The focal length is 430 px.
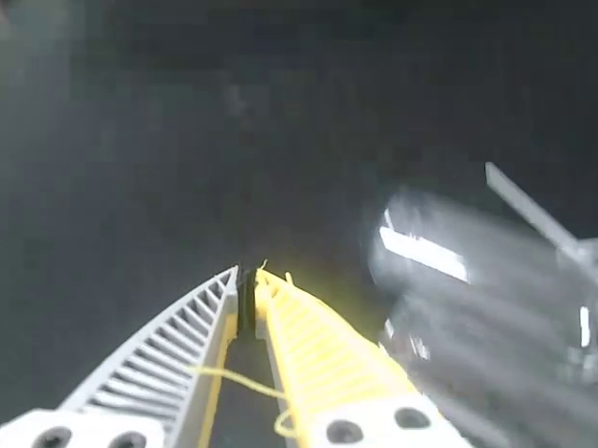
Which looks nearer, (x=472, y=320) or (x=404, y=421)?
(x=404, y=421)

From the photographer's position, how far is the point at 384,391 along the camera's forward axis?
3.37 inches

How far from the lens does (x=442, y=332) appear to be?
7.99 inches

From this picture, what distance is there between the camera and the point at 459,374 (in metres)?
0.192

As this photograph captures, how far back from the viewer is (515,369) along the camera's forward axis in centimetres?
18.5

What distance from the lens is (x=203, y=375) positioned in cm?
9.3

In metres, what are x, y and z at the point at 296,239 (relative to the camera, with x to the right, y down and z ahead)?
(-0.001, 0.009, 0.258)

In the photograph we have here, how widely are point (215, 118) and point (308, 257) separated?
152mm

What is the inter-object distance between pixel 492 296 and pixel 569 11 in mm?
197

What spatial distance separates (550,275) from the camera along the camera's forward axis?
20.1cm

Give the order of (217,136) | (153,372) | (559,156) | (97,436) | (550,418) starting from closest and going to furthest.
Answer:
(97,436), (153,372), (550,418), (559,156), (217,136)

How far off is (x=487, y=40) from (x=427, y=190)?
11.8 cm

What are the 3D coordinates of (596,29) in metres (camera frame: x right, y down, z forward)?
(0.177, -0.116, 0.259)

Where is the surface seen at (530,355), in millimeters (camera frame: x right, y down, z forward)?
(97, 55, 186)

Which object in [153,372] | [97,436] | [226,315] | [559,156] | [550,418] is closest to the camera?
[97,436]

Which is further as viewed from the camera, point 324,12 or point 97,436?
point 324,12

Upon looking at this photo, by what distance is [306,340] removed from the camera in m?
0.102

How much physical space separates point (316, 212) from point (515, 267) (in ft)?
0.358

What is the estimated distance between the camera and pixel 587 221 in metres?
0.208

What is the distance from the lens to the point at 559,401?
175 mm

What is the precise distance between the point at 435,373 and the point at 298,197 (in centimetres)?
12.8

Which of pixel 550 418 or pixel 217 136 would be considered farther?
pixel 217 136

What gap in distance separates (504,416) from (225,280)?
0.427ft
